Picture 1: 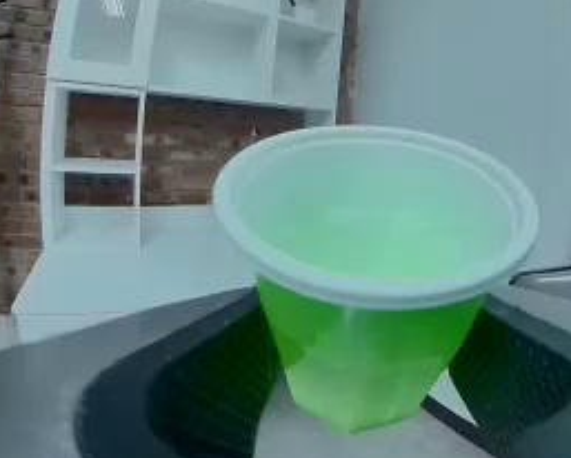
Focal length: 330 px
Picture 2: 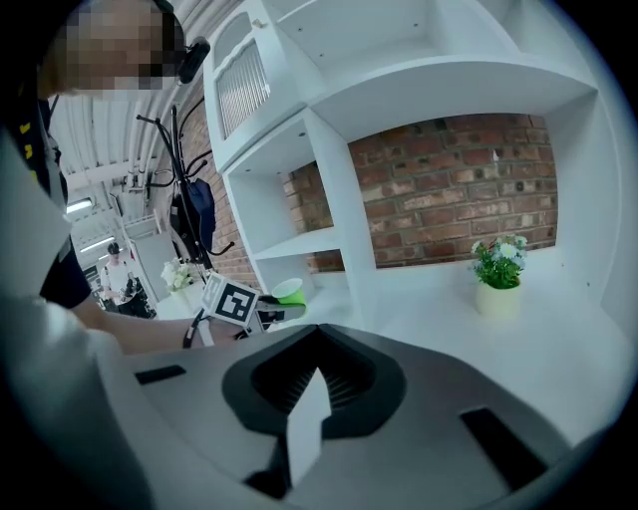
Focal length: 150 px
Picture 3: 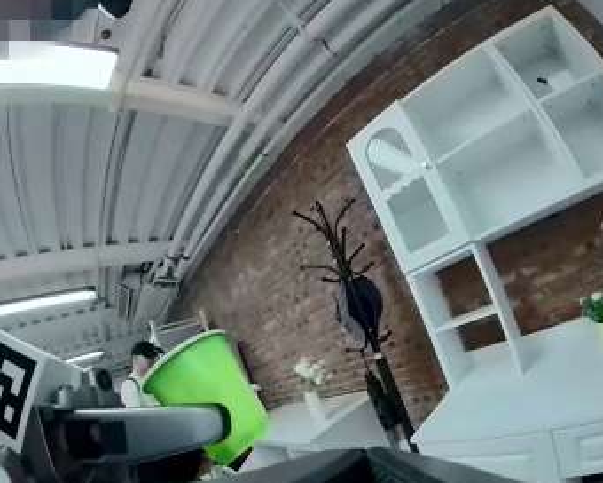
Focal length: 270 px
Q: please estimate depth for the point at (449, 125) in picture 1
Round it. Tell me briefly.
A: Approximately 114 cm.
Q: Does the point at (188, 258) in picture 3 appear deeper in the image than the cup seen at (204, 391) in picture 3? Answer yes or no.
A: yes
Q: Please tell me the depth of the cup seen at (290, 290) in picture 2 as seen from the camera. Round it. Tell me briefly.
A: Looks like 35 cm.
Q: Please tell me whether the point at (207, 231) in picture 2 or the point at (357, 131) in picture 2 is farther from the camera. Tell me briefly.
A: Probably the point at (207, 231) in picture 2.
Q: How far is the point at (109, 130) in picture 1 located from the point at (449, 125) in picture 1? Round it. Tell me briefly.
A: They're about 133 cm apart.
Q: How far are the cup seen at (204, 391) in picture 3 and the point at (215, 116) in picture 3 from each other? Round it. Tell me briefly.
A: Close to 200 cm.
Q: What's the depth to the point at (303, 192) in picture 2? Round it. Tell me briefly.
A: Maybe 60 cm.
